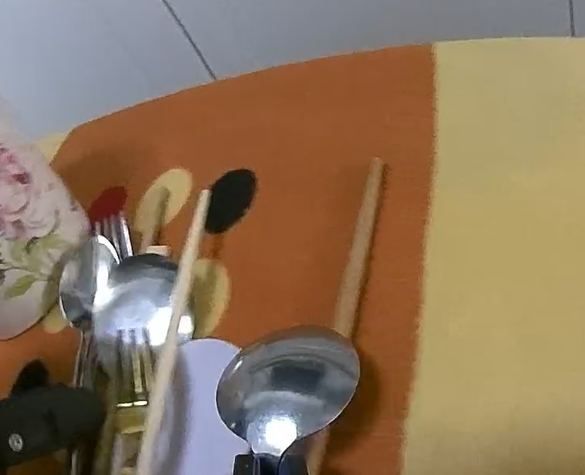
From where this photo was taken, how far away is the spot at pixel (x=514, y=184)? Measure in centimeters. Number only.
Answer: 16.9
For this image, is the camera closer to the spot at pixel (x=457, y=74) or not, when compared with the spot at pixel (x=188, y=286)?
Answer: No
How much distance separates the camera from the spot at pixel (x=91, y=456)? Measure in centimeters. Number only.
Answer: 15.0
